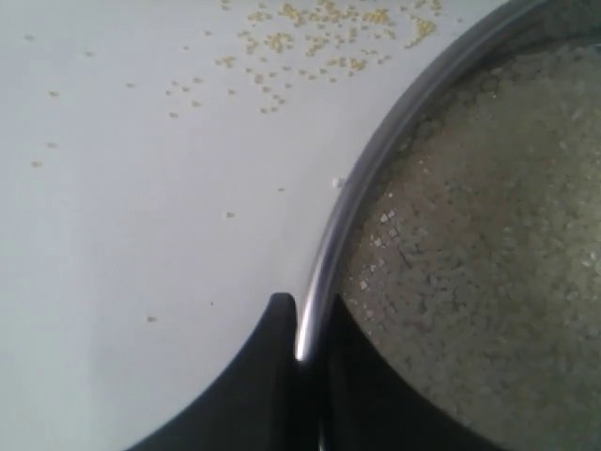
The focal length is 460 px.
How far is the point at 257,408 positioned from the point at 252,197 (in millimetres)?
85

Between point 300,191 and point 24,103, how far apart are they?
0.088 m

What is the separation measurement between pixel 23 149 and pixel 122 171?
0.029m

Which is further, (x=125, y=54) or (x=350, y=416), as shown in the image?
(x=125, y=54)

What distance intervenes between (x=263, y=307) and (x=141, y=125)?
0.224 ft

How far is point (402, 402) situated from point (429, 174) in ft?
0.257

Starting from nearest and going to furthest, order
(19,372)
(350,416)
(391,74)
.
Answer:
1. (350,416)
2. (19,372)
3. (391,74)

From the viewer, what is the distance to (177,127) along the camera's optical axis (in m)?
0.146

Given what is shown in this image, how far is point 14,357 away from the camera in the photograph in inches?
5.23

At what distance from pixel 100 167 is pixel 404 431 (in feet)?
0.382

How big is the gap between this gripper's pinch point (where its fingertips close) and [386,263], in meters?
0.030

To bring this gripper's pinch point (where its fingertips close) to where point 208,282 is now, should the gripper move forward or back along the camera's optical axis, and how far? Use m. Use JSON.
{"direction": "forward", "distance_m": 0.023}

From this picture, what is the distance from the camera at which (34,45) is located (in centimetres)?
14.3

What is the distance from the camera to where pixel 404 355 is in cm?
12.9

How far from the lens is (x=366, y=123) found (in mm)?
155

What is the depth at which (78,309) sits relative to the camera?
0.136m

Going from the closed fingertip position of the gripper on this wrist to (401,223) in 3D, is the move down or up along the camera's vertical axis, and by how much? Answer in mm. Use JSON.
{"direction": "up", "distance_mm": 27}

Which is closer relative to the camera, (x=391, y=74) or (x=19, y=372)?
(x=19, y=372)

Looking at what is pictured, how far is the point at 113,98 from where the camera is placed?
14.4cm

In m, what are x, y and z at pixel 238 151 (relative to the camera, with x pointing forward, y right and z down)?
(0.148, -0.019, -0.017)

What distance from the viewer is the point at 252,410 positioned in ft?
0.225

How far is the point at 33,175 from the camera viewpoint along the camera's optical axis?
0.456 ft

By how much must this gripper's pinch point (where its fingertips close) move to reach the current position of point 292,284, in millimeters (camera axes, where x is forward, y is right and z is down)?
(26, -4, -7)

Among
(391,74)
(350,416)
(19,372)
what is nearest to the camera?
(350,416)

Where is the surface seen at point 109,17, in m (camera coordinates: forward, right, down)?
(0.147, -0.060, -0.059)

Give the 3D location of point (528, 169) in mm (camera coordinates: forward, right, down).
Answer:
(140, 69, -11)

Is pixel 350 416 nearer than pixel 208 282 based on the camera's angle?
Yes
